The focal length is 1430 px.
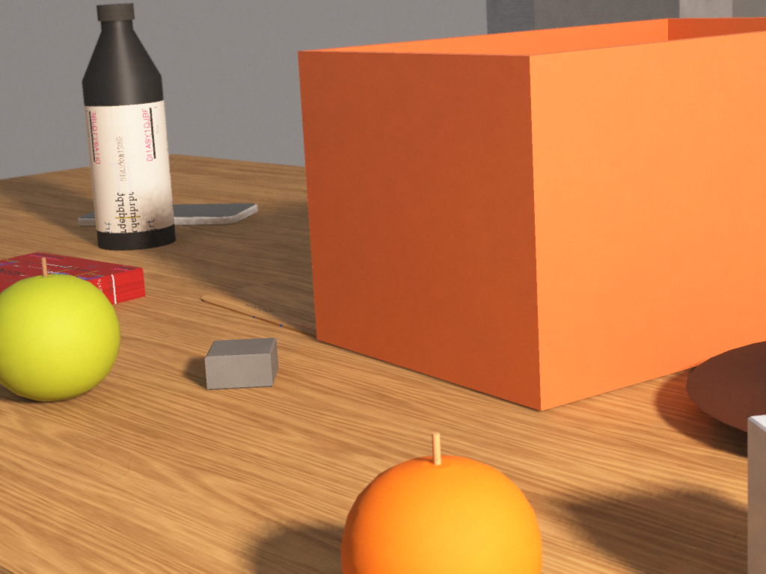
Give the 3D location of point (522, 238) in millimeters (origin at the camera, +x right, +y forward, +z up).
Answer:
(66, 680, 23)

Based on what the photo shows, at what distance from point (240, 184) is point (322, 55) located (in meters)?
0.744

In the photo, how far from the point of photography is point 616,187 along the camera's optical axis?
0.698 meters

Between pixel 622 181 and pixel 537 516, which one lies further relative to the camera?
pixel 622 181

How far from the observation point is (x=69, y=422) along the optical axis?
0.719 m

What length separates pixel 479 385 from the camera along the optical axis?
727mm

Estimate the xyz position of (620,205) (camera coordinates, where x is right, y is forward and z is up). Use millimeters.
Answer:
(117, 701, 40)

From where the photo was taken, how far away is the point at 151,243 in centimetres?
118.6

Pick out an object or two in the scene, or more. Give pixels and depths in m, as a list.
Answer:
- bottle [127,138]: 1.163 m

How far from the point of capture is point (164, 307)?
3.164 ft

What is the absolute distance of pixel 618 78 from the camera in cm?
68.8

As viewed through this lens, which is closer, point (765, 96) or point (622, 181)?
point (622, 181)

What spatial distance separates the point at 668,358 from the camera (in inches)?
29.02

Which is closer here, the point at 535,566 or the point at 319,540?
the point at 535,566

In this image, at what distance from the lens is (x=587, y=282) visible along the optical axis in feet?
2.282

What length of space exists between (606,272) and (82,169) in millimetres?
1148

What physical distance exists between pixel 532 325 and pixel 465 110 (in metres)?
0.110

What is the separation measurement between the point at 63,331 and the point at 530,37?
35.9cm
